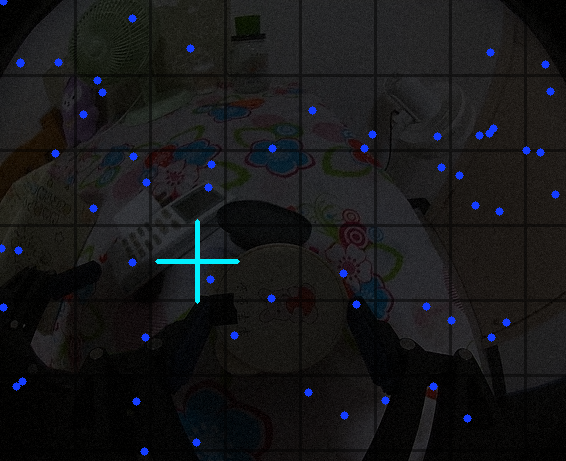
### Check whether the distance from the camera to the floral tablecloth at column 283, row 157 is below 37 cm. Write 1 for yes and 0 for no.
1

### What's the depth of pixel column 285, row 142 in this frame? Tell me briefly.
The depth at pixel column 285, row 142 is 26.0 cm.

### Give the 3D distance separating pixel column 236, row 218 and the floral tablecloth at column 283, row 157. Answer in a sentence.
Measured in 3D, the distance from pixel column 236, row 218 to the floral tablecloth at column 283, row 157 is 13.4 cm.

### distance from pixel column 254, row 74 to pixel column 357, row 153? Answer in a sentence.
The actual distance between pixel column 254, row 74 and pixel column 357, row 153 is close to 28.8 cm.

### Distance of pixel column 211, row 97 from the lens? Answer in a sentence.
The distance between the lens and pixel column 211, row 97 is 38.1 cm.

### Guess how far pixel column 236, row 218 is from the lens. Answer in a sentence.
The z-distance from the camera to pixel column 236, row 218 is 14.4 cm.

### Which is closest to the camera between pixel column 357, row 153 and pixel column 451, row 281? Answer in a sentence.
Pixel column 357, row 153 and pixel column 451, row 281 differ in depth, and the closer of them is pixel column 451, row 281.

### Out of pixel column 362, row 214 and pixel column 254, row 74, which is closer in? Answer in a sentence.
Measured from the camera, the closer of pixel column 362, row 214 and pixel column 254, row 74 is pixel column 362, row 214.

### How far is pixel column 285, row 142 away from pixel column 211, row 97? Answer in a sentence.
The straight-line distance between pixel column 285, row 142 and pixel column 211, row 97 is 27.3 cm.

